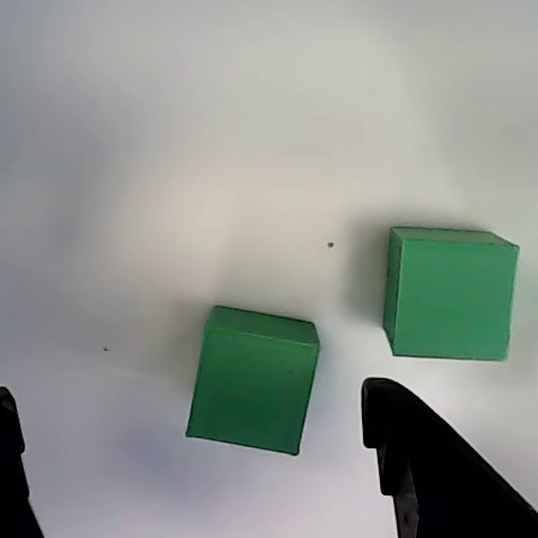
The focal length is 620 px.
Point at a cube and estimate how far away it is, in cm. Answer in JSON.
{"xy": [259, 358], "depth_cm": 11.0}
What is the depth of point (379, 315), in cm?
12.7
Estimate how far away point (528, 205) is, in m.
0.127
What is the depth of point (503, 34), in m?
0.125
